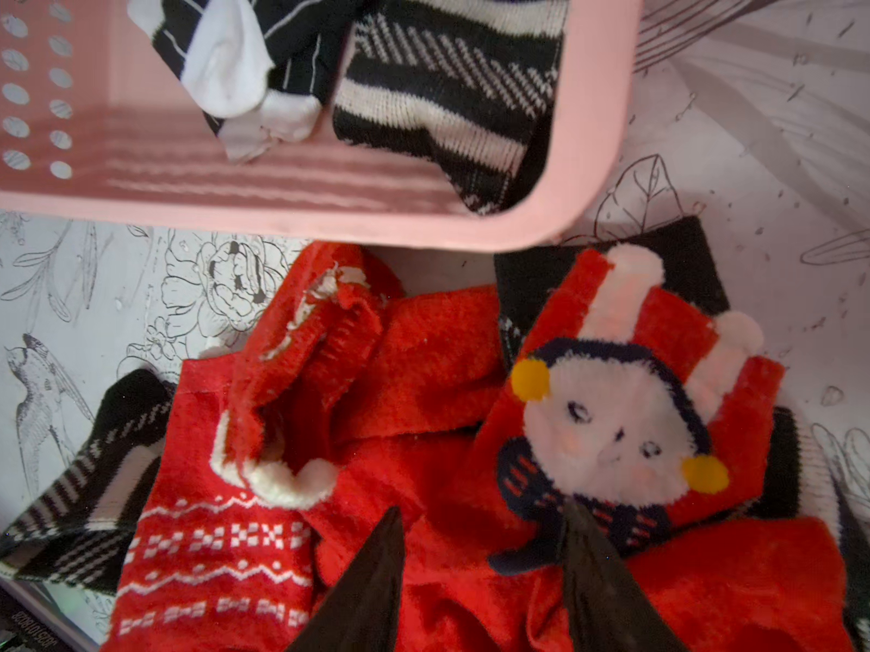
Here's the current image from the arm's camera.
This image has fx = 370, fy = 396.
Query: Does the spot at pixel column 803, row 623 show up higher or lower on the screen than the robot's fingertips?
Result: Lower.
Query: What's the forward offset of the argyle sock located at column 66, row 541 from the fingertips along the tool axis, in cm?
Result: 4 centimetres.
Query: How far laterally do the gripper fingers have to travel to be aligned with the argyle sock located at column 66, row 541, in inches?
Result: 7 inches left.
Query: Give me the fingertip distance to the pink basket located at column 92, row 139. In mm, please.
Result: 286 millimetres.
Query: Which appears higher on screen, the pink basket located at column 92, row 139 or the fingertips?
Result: The pink basket located at column 92, row 139.
